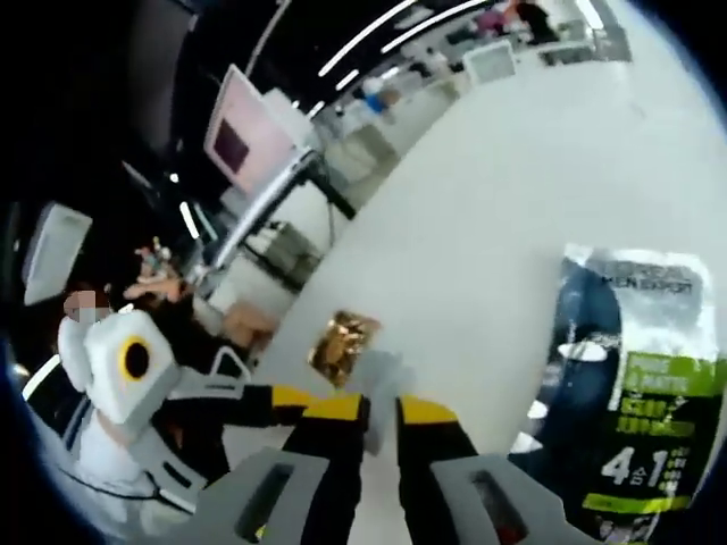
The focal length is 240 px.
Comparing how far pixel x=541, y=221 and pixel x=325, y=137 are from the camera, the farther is pixel x=325, y=137.
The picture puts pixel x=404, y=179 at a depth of 35.7 cm.
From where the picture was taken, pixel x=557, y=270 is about 11.5 cm away.
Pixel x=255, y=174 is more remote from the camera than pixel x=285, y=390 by 31.8 cm.
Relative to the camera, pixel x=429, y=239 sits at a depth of 21.7 cm.
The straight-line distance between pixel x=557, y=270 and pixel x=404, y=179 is 29.6 cm.
